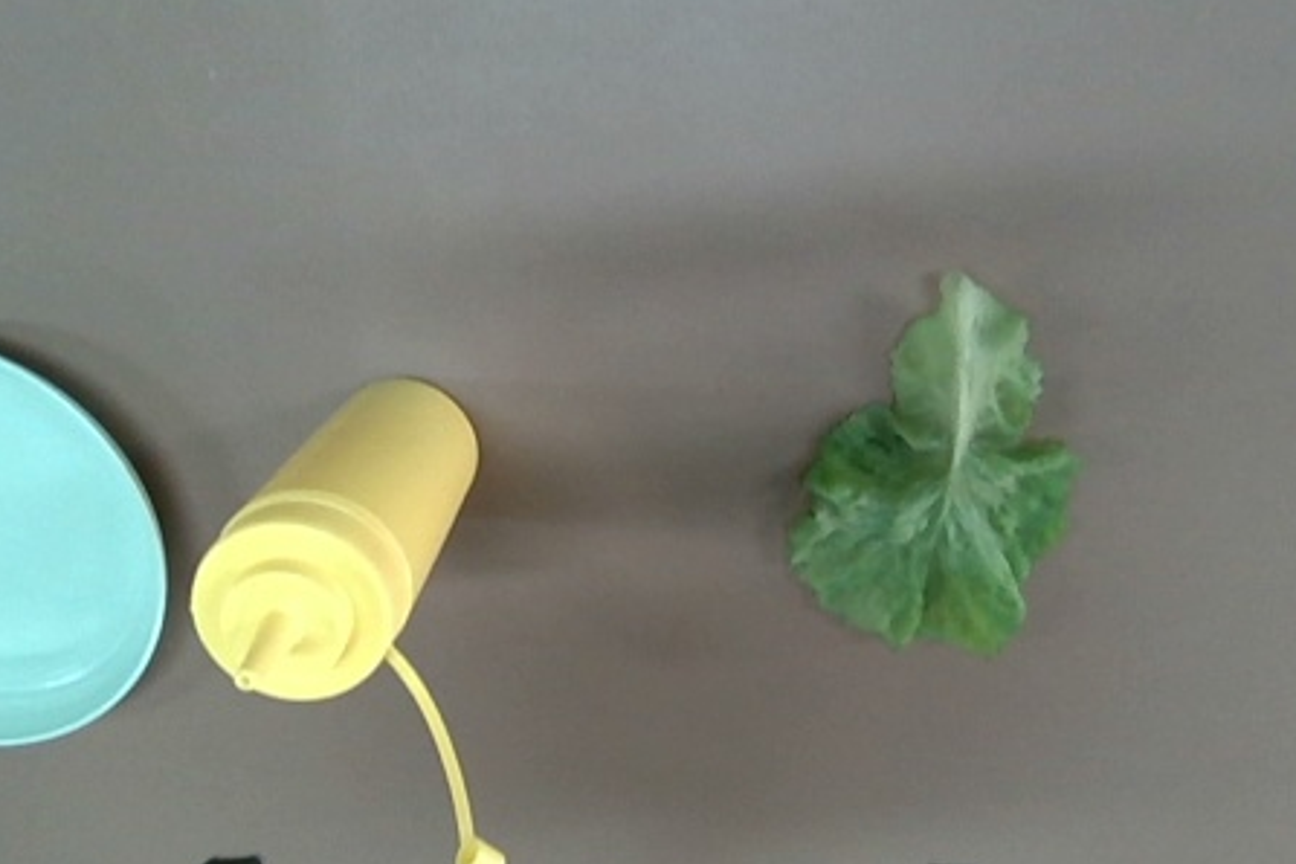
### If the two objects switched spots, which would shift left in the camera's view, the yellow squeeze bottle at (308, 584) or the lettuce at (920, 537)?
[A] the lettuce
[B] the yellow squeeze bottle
[A]

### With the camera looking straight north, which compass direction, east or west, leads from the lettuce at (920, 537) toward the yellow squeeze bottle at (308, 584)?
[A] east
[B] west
[B]

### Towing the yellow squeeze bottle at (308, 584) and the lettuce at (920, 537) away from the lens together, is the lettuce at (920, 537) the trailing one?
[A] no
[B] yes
[A]

